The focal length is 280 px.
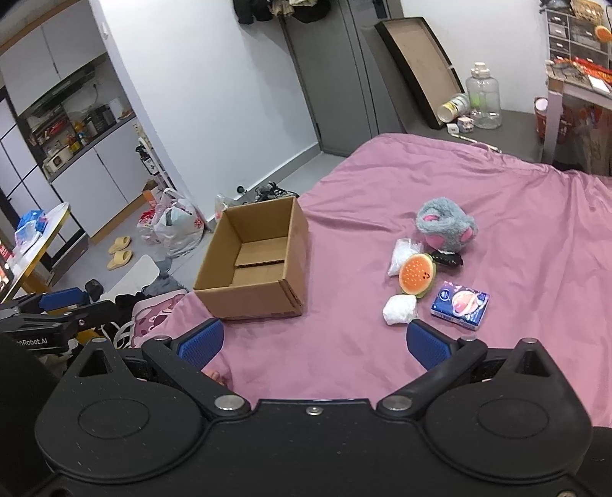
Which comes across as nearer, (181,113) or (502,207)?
(502,207)

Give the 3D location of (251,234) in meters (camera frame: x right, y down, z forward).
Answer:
(-0.131, -0.037, 0.587)

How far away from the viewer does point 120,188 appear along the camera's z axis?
205.2 cm

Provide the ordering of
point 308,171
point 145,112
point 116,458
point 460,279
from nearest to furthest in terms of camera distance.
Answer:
point 116,458 < point 460,279 < point 145,112 < point 308,171

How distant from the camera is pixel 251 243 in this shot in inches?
23.55

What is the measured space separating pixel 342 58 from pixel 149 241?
1589 millimetres

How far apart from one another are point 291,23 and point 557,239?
165.9 cm

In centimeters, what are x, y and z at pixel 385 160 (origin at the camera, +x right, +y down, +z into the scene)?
(17.9, -23.0, 67.8)

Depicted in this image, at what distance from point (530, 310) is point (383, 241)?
0.935 ft

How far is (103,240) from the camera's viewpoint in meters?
2.029

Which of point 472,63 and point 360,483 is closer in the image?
point 360,483

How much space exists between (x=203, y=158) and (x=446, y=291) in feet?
4.489

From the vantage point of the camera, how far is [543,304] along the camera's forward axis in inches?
11.45

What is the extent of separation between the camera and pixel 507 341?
11.47 inches

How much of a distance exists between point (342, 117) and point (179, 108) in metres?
0.927

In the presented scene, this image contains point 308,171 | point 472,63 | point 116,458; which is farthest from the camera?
point 308,171

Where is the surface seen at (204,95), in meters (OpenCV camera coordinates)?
(-0.554, -0.795, 1.216)

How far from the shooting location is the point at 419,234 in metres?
0.487

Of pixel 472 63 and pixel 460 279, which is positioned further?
pixel 472 63

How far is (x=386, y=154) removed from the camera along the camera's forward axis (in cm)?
70.0

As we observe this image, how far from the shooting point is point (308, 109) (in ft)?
5.548

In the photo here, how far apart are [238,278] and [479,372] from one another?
0.509m

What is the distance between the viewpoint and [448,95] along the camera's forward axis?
88.6cm
